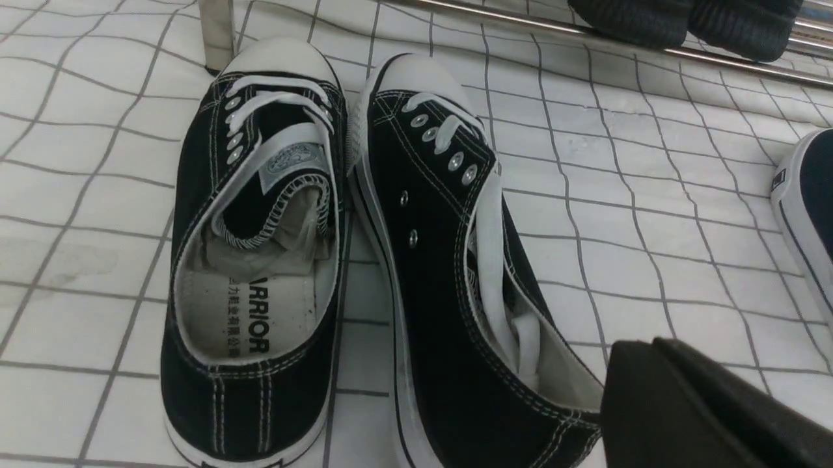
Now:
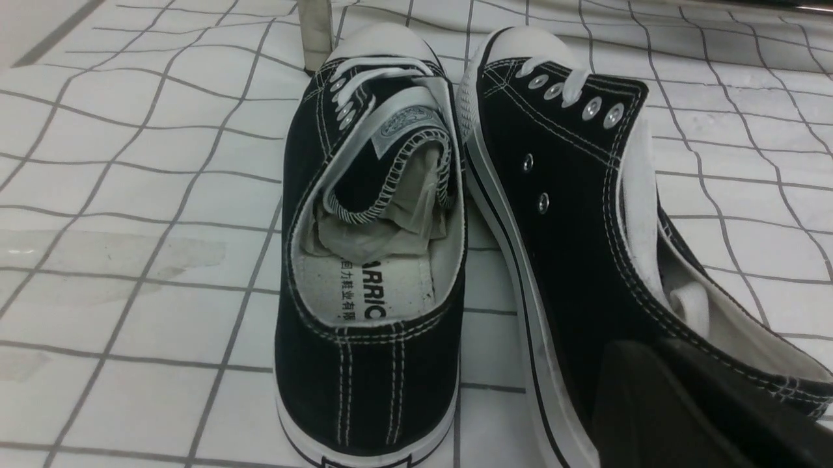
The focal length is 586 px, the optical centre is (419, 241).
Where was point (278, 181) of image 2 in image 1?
[172, 186]
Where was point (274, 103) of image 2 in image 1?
[173, 101]
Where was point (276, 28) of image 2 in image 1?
[177, 21]
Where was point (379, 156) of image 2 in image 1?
[264, 191]
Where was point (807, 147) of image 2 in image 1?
[662, 173]
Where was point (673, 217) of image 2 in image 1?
[537, 238]
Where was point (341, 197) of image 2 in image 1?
[229, 223]
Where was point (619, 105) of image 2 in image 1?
[474, 166]
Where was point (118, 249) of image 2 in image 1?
[9, 254]
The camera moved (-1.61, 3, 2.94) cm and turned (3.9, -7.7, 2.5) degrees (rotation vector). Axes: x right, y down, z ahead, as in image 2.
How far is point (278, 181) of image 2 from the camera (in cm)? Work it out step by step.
Same point in image 1: (172, 186)
Lens distortion: small
With the camera's turn undone = (172, 186) rotated by (-3.9, 7.7, -2.5) degrees = (260, 236)
Parallax in y = 236 − 181 = 55 px
Pixels from centre = 236 − 241 = -5 px
Depth = (focal length × move down − pixels from centre × move ahead) ÷ parallax = (586 × 3 − (-5) × 2.94) ÷ 55 = (1758 − (-14.7)) ÷ 55 = 1772.7 ÷ 55 = 32.2 cm
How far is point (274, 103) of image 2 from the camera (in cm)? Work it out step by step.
Same point in image 1: (173, 101)
Lens distortion: small
With the camera's turn undone = (173, 101) rotated by (-3.9, 7.7, -2.5) degrees = (259, 156)
Parallax in y = 156 − 103 = 53 px
Pixels from centre = 156 − 241 = -85 px
Depth = (focal length × move down − pixels from centre × move ahead) ÷ parallax = (586 × 3 − (-85) × 2.94) ÷ 53 = (1758 − (-249.9)) ÷ 53 = 2007.9 ÷ 53 = 37.9 cm
